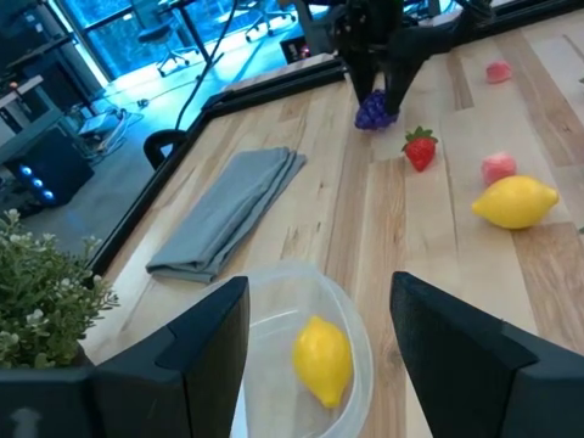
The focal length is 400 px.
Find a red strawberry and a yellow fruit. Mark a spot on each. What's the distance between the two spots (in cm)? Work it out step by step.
Red strawberry: pixel (419, 150), depth ~ 43.6 cm
Yellow fruit: pixel (321, 346), depth ~ 26.9 cm
Offset in the image plane ~ 20.7 cm
Depth offset = 43.6 - 26.9 = 16.7 cm
Total distance = sqrt(offset in the image plane**2 + depth offset**2) = sqrt(20.7**2 + 16.7**2) = 26.6 cm
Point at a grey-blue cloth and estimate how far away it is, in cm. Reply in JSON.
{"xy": [192, 257], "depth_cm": 44.2}
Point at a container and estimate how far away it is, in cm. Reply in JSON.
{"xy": [295, 293], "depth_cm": 37.9}
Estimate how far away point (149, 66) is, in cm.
481.7
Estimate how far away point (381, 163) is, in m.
0.486
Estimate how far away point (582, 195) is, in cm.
33.8
